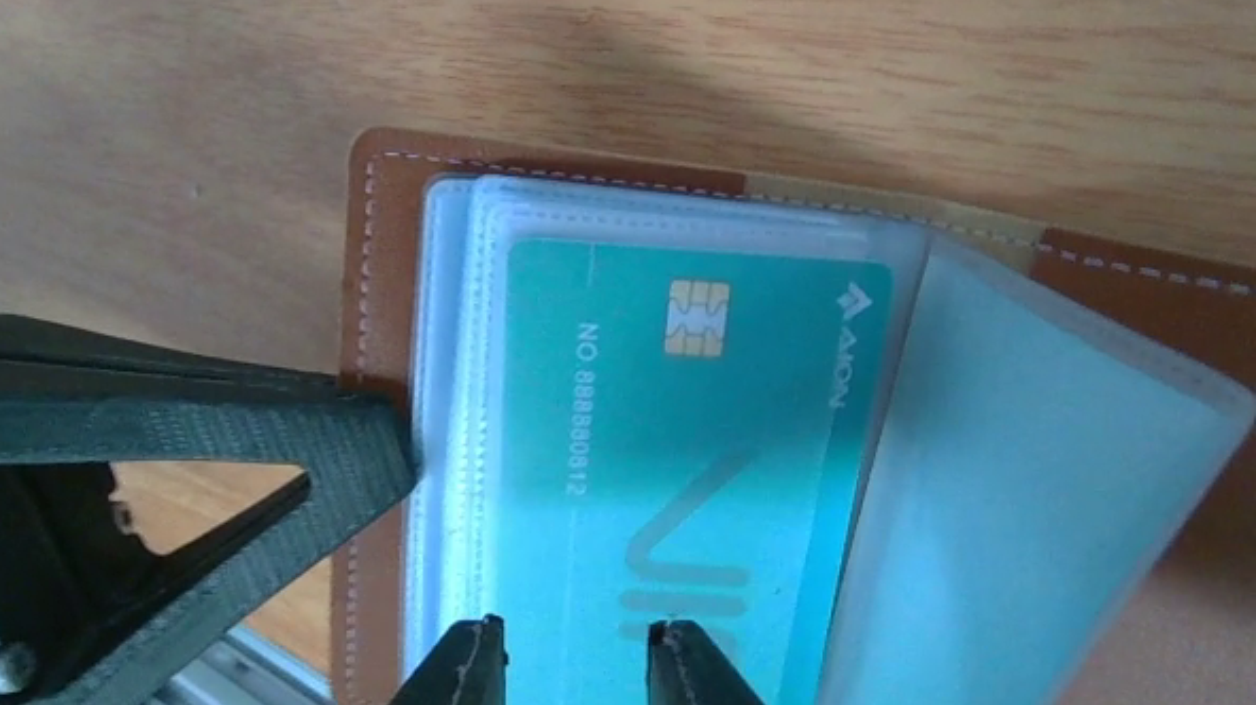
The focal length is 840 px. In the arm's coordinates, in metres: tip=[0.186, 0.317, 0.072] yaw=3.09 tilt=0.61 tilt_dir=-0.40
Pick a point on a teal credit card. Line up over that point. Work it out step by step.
Teal credit card: at (691, 393)
Spot straight below the gripper: (711, 542)
Offset right in the image: about -0.003 m
Offset up in the image: about 0.023 m
Image right, in the arm's axes = (cos(yaw), sin(yaw)) = (cos(3.09), sin(3.09)) = (-0.999, 0.052)
Image up, in the arm's axes = (-sin(yaw), cos(yaw)) = (-0.052, -0.999)
Move = offset right * image right + offset up * image up = -0.003 * (-0.999, 0.052) + 0.023 * (-0.052, -0.999) = (0.002, -0.023) m
New position = tip + move = (0.186, 0.317) + (0.002, -0.023) = (0.188, 0.294) m
Distance to move = sqrt(0.002^2 + (-0.023)^2) = 0.023 m
Lined up already (within 0.02 m)? 0.023 >= 0.02, so no
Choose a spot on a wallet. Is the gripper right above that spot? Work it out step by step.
Wallet: at (1023, 502)
Spot straight below the gripper: (711, 542)
Offset right in the image: about 0.040 m
Offset up in the image: about 0.017 m
Image right, in the arm's axes = (cos(yaw), sin(yaw)) = (cos(3.09), sin(3.09)) = (-0.999, 0.052)
Image up, in the arm's axes = (-sin(yaw), cos(yaw)) = (-0.052, -0.999)
Move = offset right * image right + offset up * image up = 0.040 * (-0.999, 0.052) + 0.017 * (-0.052, -0.999) = (-0.041, -0.015) m
New position = tip + move = (0.186, 0.317) + (-0.041, -0.015) = (0.145, 0.302) m
Distance to move = sqrt((-0.041)^2 + (-0.015)^2) = 0.044 m
Lined up (within 0.02 m)? 0.044 >= 0.02, so no
